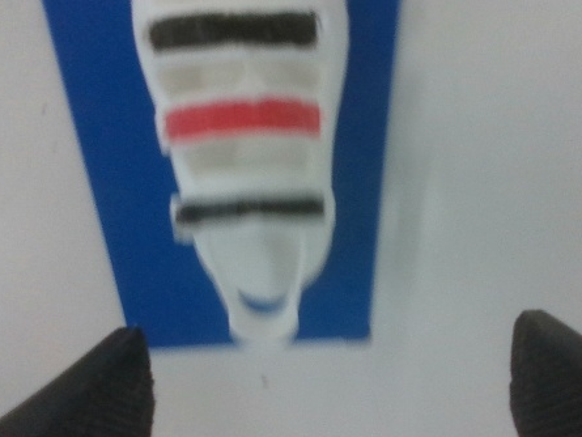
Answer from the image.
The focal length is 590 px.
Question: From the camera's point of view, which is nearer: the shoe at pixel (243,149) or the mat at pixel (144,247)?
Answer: the shoe

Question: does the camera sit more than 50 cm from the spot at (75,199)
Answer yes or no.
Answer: no

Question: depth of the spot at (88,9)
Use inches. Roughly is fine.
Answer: 7 in

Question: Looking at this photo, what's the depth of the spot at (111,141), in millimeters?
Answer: 192 mm

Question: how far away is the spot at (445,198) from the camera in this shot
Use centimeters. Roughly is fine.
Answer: 21 cm

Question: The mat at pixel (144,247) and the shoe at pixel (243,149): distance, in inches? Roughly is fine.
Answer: 3 in

